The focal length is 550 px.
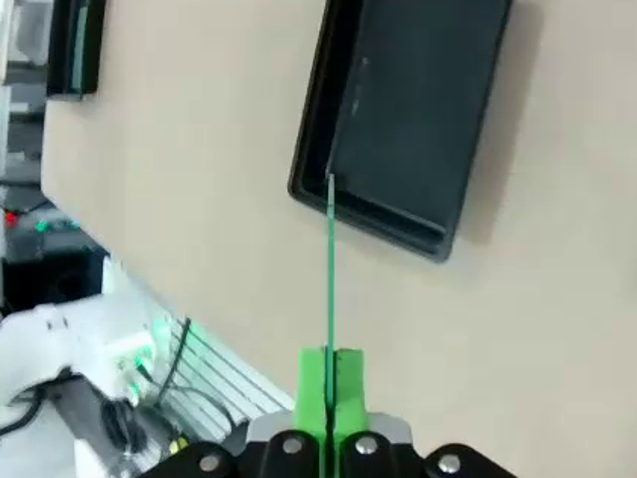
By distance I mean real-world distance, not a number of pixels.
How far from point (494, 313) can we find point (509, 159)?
0.100 metres

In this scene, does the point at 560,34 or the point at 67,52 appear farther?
the point at 67,52

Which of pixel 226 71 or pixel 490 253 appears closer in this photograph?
pixel 490 253

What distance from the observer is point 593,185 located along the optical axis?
285 millimetres

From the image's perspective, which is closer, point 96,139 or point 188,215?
point 188,215

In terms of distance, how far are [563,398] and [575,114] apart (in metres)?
0.175

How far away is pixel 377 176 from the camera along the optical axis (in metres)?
0.387

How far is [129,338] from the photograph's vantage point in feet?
2.804

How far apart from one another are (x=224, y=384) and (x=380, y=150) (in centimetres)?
51.6

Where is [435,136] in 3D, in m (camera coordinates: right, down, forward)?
(0.078, -0.068, 0.353)

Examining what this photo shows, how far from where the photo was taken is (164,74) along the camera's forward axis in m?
0.558

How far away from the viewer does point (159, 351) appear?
86.6 centimetres

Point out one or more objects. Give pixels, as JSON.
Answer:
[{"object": "held BCB", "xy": [330, 257]}]

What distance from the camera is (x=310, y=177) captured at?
40.4cm

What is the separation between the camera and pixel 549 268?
0.309m

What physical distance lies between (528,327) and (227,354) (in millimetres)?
526

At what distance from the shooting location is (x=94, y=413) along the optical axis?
41.84 inches

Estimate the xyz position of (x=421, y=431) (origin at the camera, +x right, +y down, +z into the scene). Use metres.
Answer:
(0.077, 0.145, 0.384)
